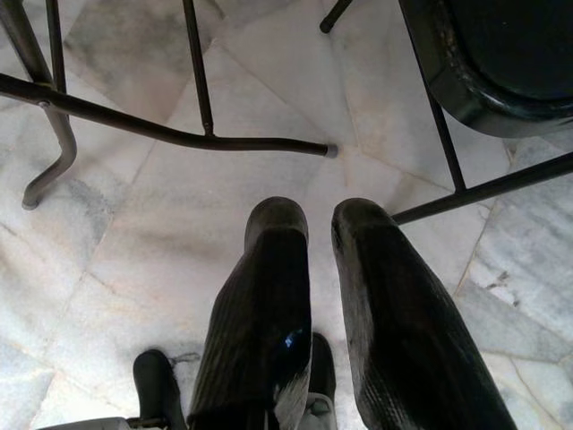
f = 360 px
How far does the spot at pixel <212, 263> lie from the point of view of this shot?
~67cm
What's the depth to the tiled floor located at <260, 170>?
~69cm
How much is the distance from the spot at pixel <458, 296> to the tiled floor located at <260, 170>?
~43cm
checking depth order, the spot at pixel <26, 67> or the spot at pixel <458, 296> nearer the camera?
the spot at pixel <26, 67>
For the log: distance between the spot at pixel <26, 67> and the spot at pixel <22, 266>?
~49cm
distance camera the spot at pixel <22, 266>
~71cm
